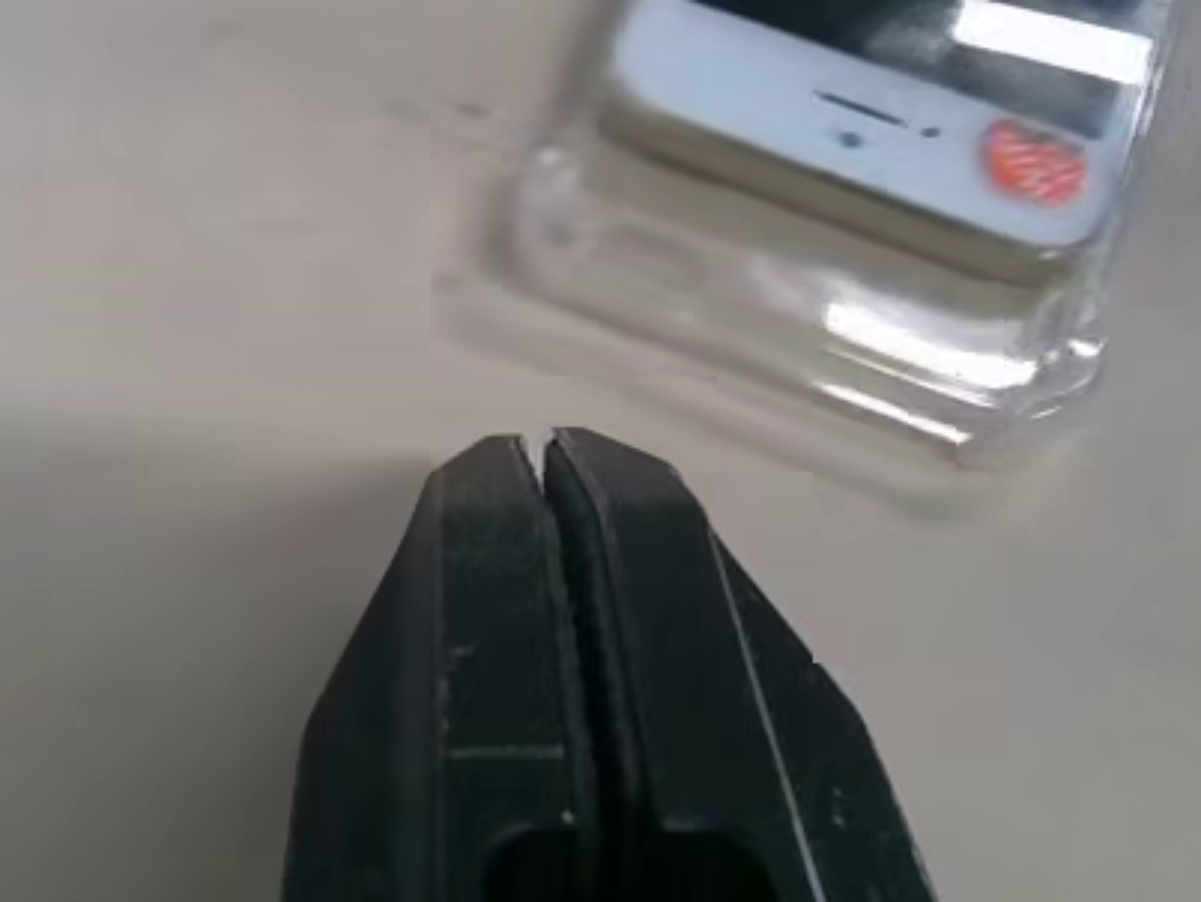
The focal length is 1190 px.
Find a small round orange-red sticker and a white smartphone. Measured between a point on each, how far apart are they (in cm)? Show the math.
Small round orange-red sticker: pixel (1038, 168), depth: about 12.2 cm
White smartphone: pixel (891, 28), depth: about 13.0 cm
Gap in the image plane: about 2.1 cm
Depth gap = 13.0 - 12.2 = 0.8 cm
Straight-line distance = sqrt(gap in the image plane^2 + depth gap^2) = sqrt(2.1^2 + 0.8^2) = 2.2 cm
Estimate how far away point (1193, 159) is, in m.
0.127
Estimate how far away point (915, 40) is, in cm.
12.9
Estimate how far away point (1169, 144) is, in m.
0.128
